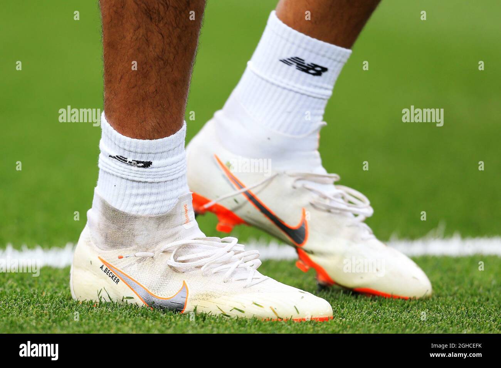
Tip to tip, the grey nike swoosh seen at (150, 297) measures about 10.7 cm.
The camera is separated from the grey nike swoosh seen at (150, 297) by 101.2 cm.
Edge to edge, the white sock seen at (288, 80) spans 10.8 cm.
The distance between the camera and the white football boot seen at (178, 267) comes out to 101.5 cm.
